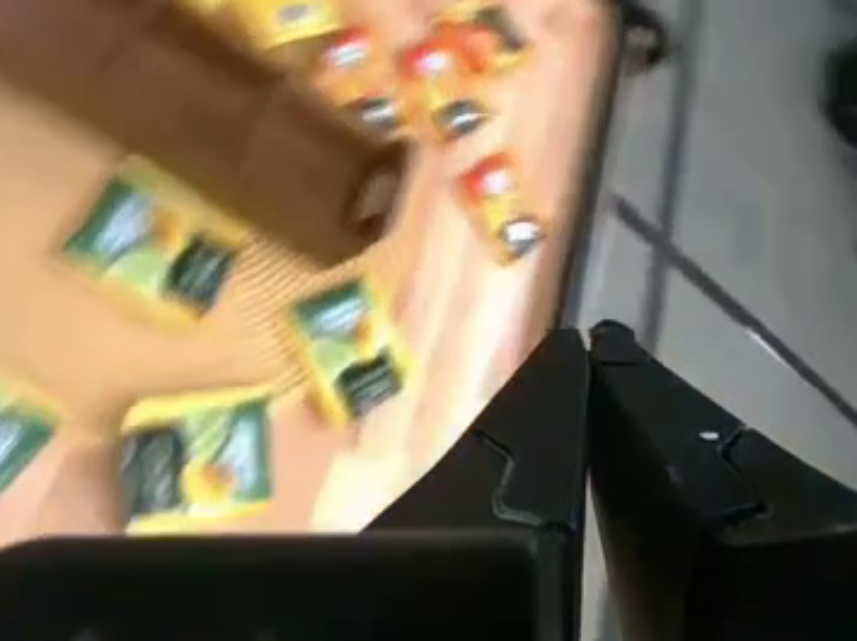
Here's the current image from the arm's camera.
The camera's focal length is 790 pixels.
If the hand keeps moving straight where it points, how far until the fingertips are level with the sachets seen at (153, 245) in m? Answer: 0.281
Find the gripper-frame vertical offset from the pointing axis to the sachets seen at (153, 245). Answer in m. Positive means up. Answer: -0.091
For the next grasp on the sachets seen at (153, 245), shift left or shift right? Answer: left
